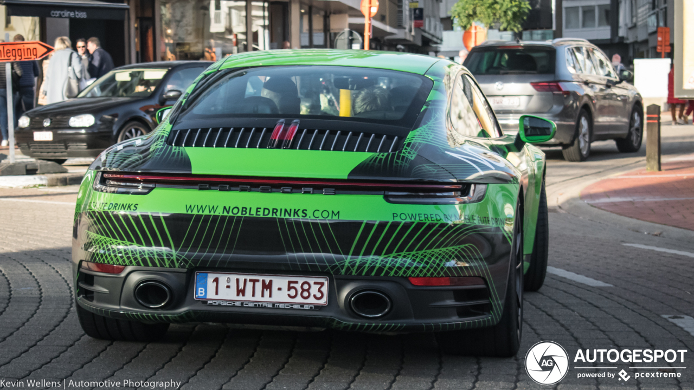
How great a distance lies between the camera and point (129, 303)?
381 cm

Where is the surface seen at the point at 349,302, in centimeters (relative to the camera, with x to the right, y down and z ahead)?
(1, 42, 363)

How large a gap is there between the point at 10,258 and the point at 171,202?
366 cm

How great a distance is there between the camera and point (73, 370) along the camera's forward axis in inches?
155

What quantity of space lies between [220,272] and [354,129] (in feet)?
2.60

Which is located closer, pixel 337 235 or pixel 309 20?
pixel 337 235

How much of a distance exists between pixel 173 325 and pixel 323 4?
3138 centimetres

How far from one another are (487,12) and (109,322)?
47520 mm

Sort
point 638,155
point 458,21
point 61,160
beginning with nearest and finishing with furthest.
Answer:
point 61,160, point 638,155, point 458,21

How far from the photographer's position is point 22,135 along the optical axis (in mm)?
13664

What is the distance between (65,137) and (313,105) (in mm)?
10027

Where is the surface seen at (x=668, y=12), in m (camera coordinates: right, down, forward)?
(18.72, -10.65, 54.69)

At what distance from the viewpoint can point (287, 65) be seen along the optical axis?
459cm

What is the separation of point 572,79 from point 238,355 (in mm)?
11326

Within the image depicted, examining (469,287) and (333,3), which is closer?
(469,287)

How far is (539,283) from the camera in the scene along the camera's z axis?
229 inches

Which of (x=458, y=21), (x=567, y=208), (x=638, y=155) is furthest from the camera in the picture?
(x=458, y=21)

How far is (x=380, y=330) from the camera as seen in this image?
145 inches

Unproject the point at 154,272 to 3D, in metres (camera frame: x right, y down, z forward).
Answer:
(-0.76, 0.31, 3.72)

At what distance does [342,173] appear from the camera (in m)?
3.60

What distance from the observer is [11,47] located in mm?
12766

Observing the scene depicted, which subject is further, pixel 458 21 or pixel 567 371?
pixel 458 21

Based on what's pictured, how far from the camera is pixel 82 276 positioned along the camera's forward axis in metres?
3.97
